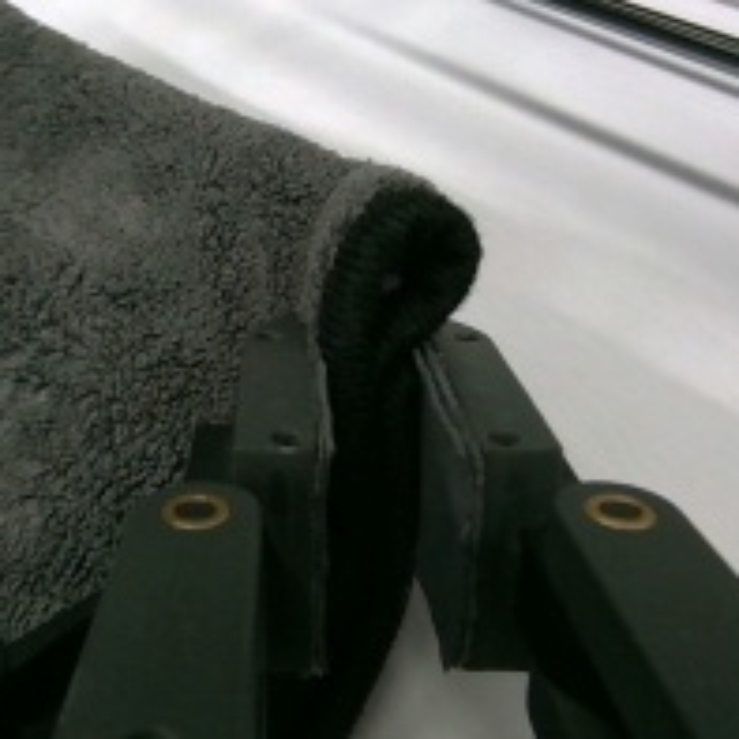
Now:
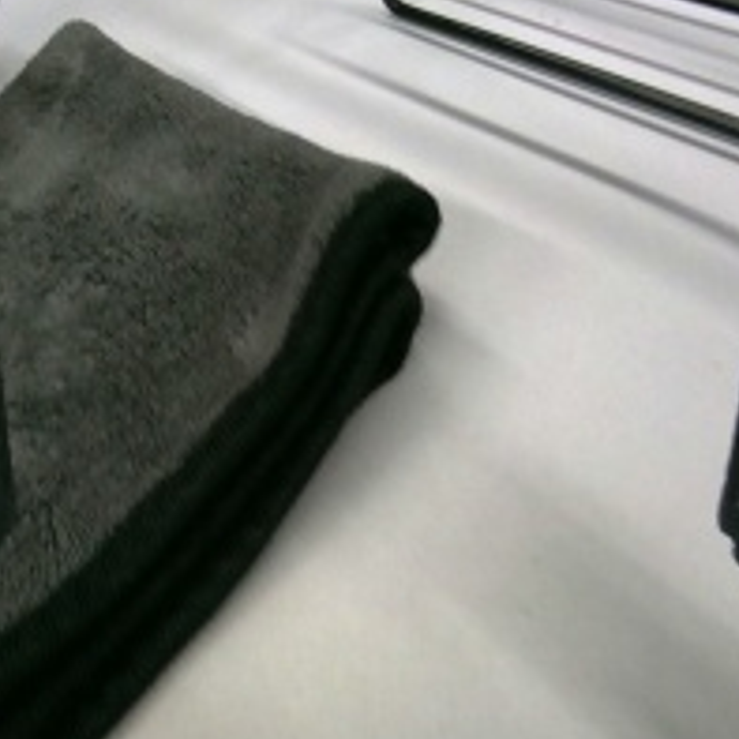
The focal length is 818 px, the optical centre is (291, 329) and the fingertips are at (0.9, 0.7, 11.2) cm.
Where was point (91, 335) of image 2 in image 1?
[34, 472]
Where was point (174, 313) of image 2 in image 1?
[156, 435]
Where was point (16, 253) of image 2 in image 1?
out of view
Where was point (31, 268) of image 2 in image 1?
out of view
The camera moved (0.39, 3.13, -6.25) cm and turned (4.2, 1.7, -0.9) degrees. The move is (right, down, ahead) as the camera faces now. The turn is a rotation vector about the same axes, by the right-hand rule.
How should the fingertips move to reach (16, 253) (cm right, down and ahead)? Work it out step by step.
In image 1: out of view, so can't triangulate
Estimated depth ≈ 19.9 cm
Right of the camera = (x - centre x) × depth / focal length = (16 - 291) × 19.9 / 818 = -6.7 cm
Down from the camera = (y - centre y) × depth / focal length = (253 - 329) × 19.9 / 818 = -1.8 cm
Offset = (right, down, depth) - fingertips = (-6.7, -1.8, 19.9) - (0.9, 0.7, 11.2) = (-7.6, -2.5, 8.7) cm
Between the fingers? no
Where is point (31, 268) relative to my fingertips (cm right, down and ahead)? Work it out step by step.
In image 1: out of view, so can't triangulate
Estimated depth ≈ 19.5 cm
Right of the camera = (x - centre x) × depth / focal length = (31 - 291) × 19.5 / 818 = -6.2 cm
Down from the camera = (y - centre y) × depth / focal length = (268 - 329) × 19.5 / 818 = -1.5 cm
Offset = (right, down, depth) - fingertips = (-6.2, -1.5, 19.5) - (0.9, 0.7, 11.2) = (-7.1, -2.2, 8.3) cm
Between the fingers? no
